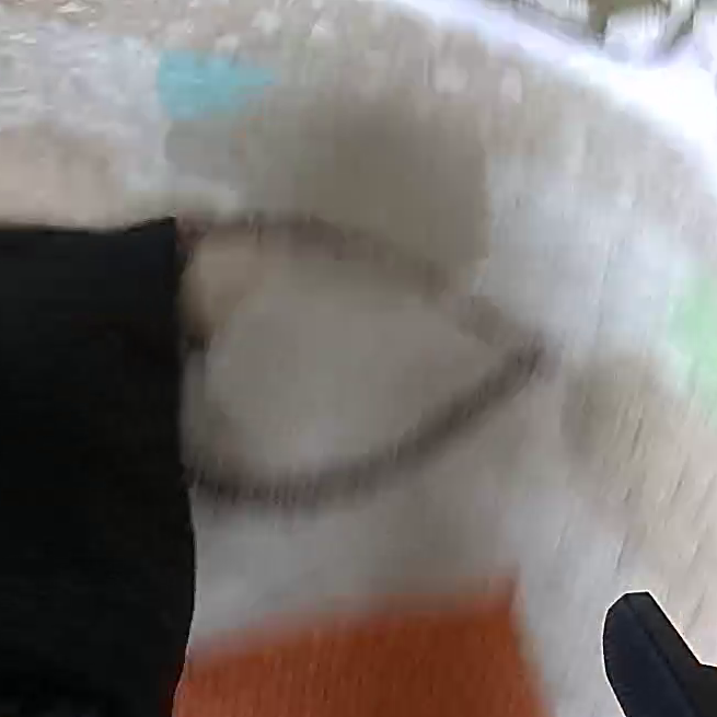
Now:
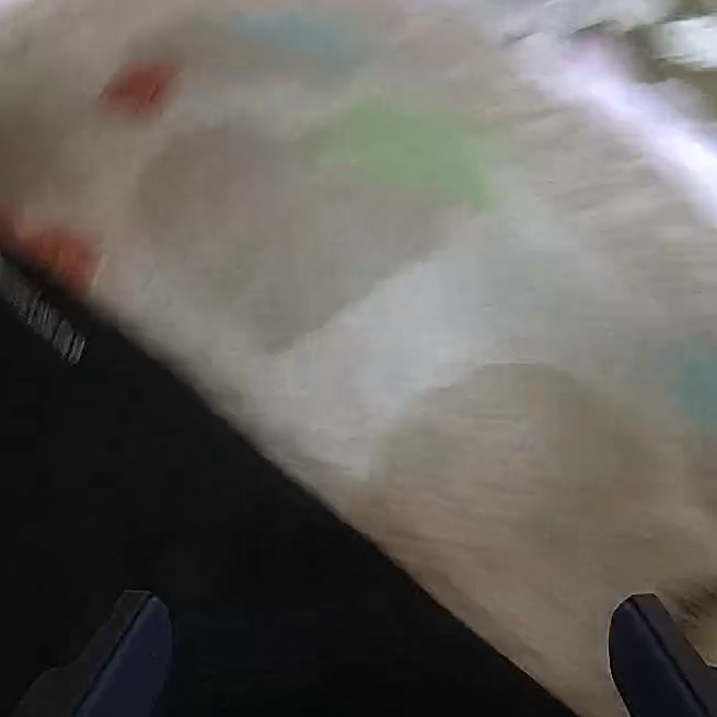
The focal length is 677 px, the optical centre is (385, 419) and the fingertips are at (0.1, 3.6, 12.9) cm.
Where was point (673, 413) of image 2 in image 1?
[163, 112]
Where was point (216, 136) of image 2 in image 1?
out of view
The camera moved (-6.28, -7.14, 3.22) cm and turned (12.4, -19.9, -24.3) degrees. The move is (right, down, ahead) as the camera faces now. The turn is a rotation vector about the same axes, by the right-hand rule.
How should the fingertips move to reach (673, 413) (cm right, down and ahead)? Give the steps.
Same point in image 1: (163, 112)
Lens distortion: too large to triangulate
Depth ≈ 22.5 cm
Right of the camera ≈ 10.2 cm
Down from the camera ≈ -0.2 cm
Offset = (right, down, depth) − fingertips = (10.2, -0.2, 22.5) − (0.1, 3.6, 12.9) = (10.1, -3.8, 9.6) cm
Between the fingers? no
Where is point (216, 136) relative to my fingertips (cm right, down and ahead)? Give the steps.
Same point in image 1: out of view, so can't triangulate
Depth ≈ 27.0 cm
Right of the camera ≈ -7.4 cm
Down from the camera ≈ -12.4 cm
Offset = (right, down, depth) − fingertips = (-7.4, -12.4, 27.0) − (0.1, 3.6, 12.9) = (-7.5, -16.0, 14.1) cm
Between the fingers? no
